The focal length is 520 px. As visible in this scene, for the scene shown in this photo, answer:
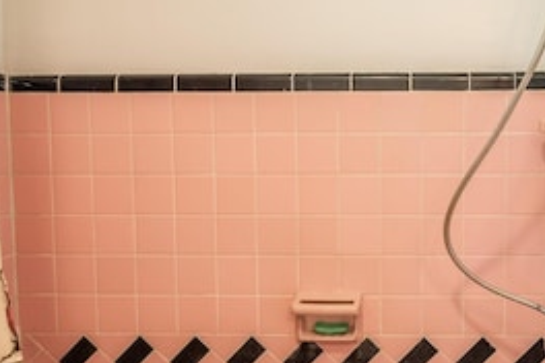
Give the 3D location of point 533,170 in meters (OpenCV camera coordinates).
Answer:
(0.59, -0.02, 1.08)

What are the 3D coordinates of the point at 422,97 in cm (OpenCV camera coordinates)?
(34, -19, 111)

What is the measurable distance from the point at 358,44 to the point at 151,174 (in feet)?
1.82

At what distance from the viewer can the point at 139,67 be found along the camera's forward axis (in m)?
1.27

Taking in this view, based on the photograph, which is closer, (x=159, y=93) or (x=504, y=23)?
(x=504, y=23)

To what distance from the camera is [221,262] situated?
1278mm

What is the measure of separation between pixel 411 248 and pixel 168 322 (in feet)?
1.92

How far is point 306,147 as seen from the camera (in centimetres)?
118

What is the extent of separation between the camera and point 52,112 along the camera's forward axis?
1.31 m

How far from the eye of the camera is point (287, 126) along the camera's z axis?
1.19 m

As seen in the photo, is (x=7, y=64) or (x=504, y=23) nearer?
(x=504, y=23)

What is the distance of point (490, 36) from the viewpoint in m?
1.06

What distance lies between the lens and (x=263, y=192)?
4.02ft

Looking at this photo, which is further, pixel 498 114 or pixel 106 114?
pixel 106 114

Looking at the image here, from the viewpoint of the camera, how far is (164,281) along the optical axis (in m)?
1.32

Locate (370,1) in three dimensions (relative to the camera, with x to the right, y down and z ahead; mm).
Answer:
(223, -411, 1107)

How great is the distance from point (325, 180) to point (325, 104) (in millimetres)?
173

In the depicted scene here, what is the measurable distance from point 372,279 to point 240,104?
1.64 ft

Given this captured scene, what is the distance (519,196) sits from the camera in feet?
3.62

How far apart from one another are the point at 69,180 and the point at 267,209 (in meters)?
0.46

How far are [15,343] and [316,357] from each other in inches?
24.9
